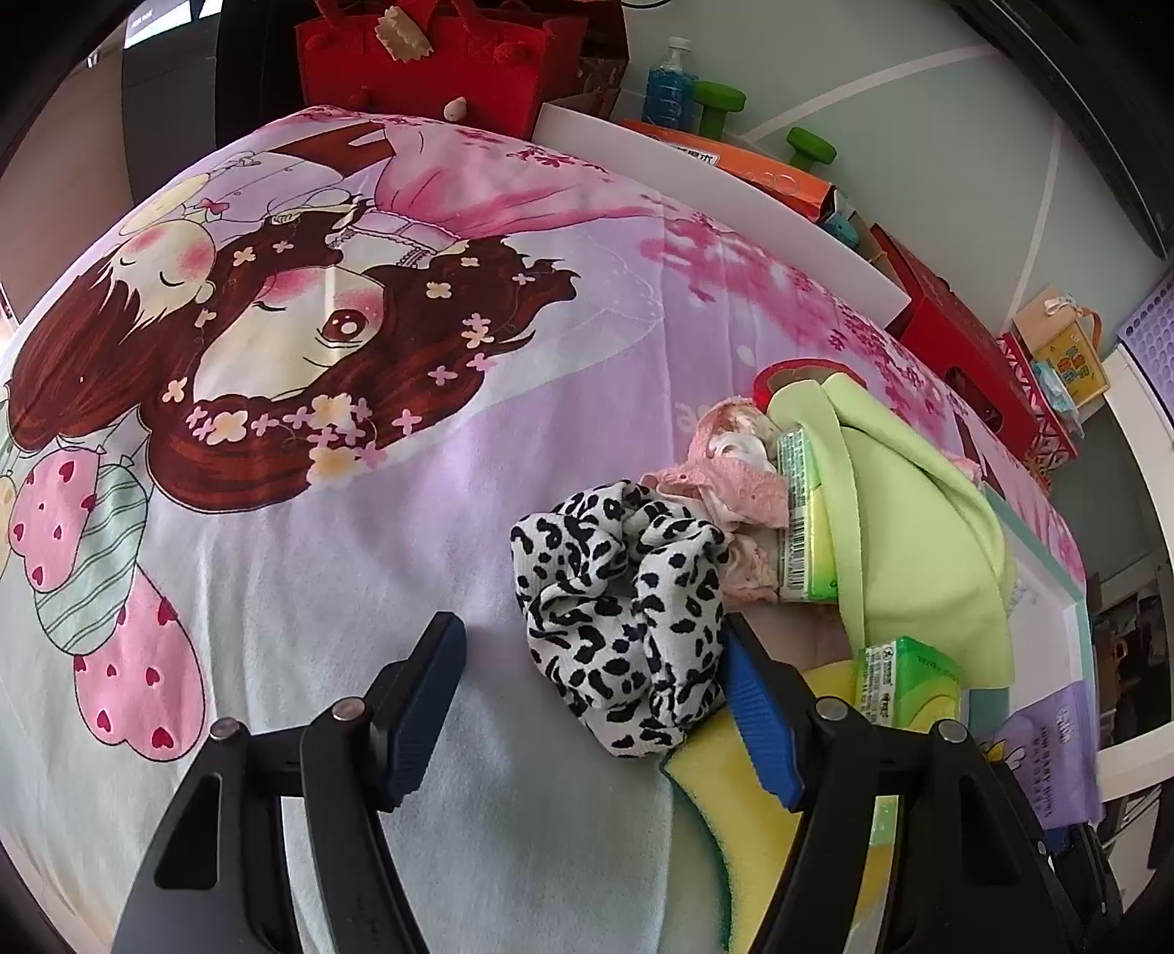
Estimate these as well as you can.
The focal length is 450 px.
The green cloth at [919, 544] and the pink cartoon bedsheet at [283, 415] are 22 cm apart.
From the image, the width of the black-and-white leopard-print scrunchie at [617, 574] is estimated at 5 cm.
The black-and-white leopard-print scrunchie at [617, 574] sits 11 cm from the camera.
